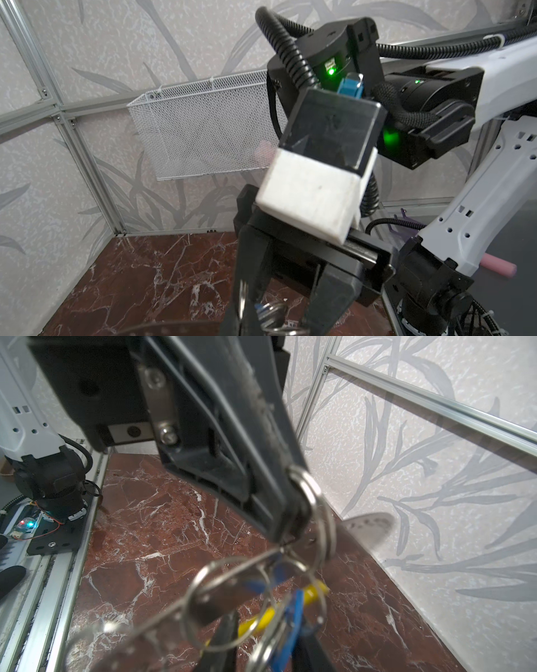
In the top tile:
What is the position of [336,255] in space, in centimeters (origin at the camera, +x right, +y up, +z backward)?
(3.7, -4.6, -14.1)

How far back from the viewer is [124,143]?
653 millimetres

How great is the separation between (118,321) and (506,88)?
0.69 m

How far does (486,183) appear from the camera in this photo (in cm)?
34.6

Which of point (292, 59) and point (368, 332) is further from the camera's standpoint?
point (368, 332)

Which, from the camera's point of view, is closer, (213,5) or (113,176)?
(213,5)

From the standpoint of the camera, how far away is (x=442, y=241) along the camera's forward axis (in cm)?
35.8

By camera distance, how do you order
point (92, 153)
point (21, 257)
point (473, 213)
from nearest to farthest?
point (473, 213) → point (21, 257) → point (92, 153)

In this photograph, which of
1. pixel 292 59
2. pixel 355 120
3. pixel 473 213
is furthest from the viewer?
pixel 473 213

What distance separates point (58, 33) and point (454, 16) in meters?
0.85

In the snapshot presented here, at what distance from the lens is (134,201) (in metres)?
0.74

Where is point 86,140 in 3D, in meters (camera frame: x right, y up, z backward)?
(-0.519, 0.071, -0.646)

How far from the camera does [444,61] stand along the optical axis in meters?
0.27

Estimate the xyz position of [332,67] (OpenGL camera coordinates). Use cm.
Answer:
(4.0, 6.0, -16.6)

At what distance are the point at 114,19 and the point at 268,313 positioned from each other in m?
0.65

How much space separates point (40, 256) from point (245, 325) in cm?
71.6

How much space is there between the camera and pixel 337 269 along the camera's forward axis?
0.448ft

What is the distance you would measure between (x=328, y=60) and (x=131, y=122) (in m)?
0.62

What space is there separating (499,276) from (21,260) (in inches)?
38.22

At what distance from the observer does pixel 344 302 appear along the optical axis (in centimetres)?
13.0

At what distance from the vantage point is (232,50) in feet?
1.81

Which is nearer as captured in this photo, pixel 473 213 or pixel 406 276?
pixel 473 213

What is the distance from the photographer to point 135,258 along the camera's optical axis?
0.62 meters
